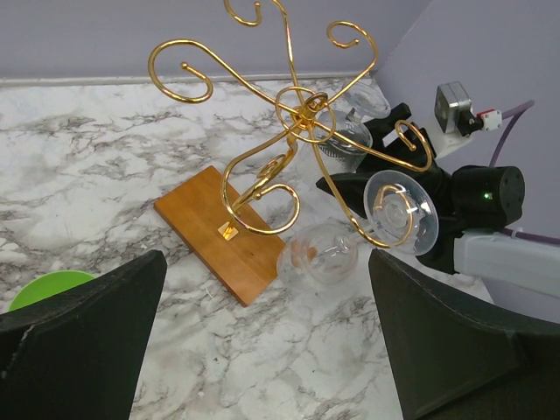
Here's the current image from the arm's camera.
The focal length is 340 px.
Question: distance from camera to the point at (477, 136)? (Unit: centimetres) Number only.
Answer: 72.8

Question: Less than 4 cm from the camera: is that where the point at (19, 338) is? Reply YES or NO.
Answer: NO

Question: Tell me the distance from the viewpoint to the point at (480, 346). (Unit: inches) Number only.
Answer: 2.7

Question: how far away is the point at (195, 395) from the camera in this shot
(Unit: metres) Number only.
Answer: 0.458

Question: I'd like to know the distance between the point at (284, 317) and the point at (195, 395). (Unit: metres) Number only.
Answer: 0.169

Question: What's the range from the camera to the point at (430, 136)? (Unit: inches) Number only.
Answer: 15.3

